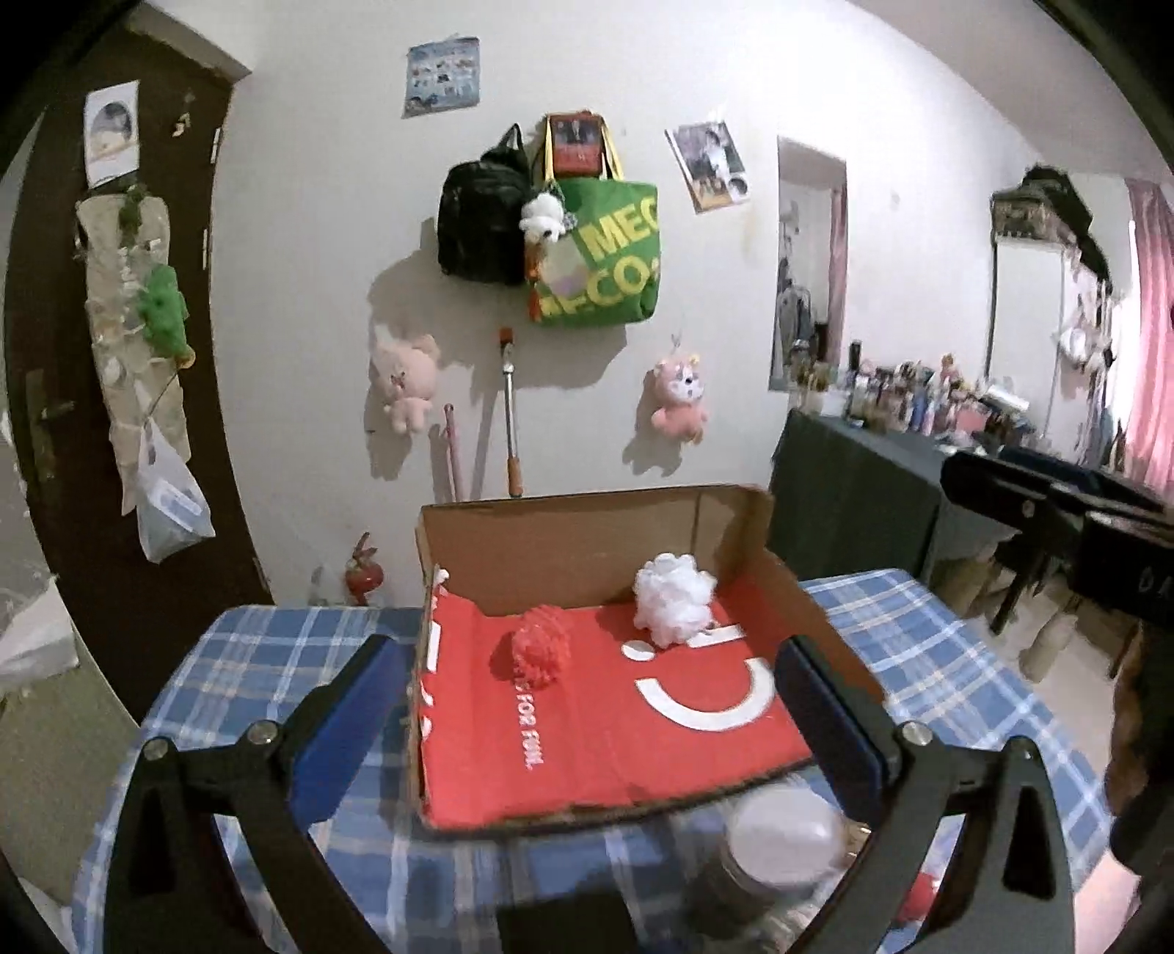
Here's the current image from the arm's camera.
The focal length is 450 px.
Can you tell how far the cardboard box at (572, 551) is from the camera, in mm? Somewhere near 462 mm.
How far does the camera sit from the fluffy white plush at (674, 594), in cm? Estimated at 41.9 cm.
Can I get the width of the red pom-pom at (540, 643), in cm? Looks like 5.1 cm.
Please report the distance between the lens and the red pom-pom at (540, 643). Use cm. I'd estimate 37.9 cm.
